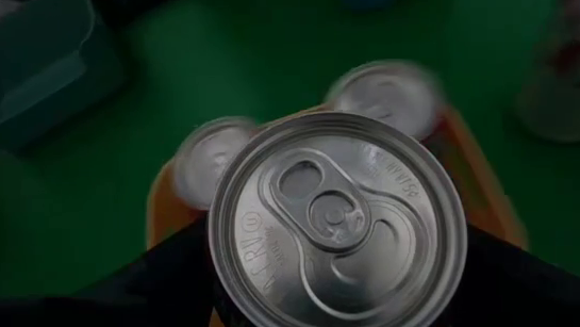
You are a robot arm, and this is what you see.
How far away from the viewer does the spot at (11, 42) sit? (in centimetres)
Maybe 44.5 cm.
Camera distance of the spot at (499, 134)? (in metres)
0.278 m from the camera.
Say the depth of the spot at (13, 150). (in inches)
Roughly 16.1 in from the viewpoint.
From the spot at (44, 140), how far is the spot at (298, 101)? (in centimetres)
About 32.5 cm apart.
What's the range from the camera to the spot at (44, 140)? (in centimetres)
Its depth is about 42.3 cm.
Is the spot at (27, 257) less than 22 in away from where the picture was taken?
Yes.
